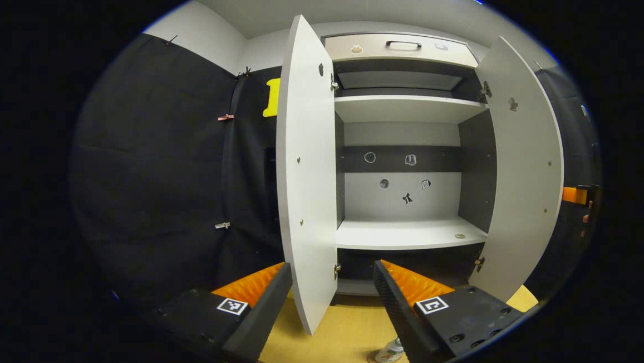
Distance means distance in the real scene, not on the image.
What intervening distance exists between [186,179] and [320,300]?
2.775ft

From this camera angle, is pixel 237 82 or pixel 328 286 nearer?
pixel 328 286

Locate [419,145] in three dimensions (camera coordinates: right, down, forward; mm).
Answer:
(403, -171, 648)

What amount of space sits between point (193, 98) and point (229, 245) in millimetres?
1003

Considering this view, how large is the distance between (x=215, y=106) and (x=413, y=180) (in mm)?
1201

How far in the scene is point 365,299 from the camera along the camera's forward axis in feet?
1.818

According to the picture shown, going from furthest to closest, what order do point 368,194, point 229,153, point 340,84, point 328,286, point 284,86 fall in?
point 229,153 → point 368,194 → point 340,84 → point 328,286 → point 284,86

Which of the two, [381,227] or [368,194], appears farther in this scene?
[368,194]

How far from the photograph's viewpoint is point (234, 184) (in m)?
0.959

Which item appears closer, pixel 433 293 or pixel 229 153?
pixel 433 293

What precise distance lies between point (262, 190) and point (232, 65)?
1.193m

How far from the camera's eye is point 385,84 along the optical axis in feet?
2.000

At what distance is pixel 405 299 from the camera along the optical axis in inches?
2.99

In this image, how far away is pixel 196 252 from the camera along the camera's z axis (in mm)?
685

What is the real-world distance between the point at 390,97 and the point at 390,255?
27.44 inches

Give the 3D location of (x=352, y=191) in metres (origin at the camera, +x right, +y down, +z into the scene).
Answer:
(0.127, 0.049, 0.747)

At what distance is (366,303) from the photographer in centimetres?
52.6

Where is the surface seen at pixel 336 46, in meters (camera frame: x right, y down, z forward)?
(0.040, -0.524, 0.442)

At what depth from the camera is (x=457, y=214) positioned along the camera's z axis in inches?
23.94

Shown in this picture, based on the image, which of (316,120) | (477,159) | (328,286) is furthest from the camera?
(477,159)

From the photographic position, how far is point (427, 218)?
2.082ft

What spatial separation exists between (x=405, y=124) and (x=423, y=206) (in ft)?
1.325

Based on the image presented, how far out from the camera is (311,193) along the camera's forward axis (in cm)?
29.8
